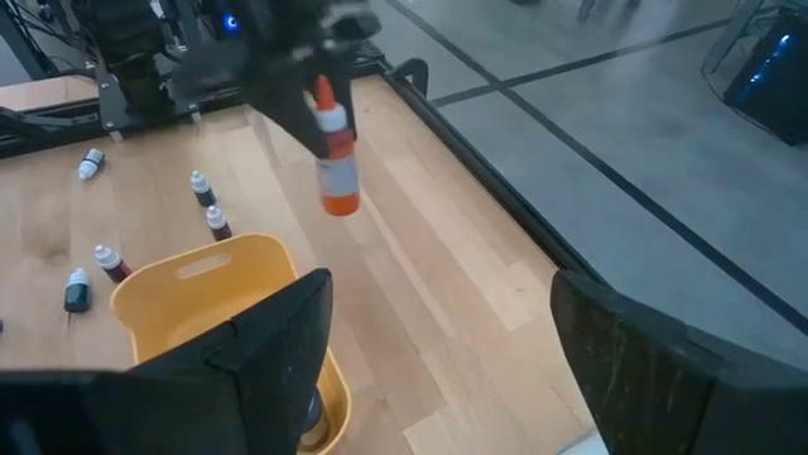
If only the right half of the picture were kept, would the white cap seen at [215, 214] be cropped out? yes
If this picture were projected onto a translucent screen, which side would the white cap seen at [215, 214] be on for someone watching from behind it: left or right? right
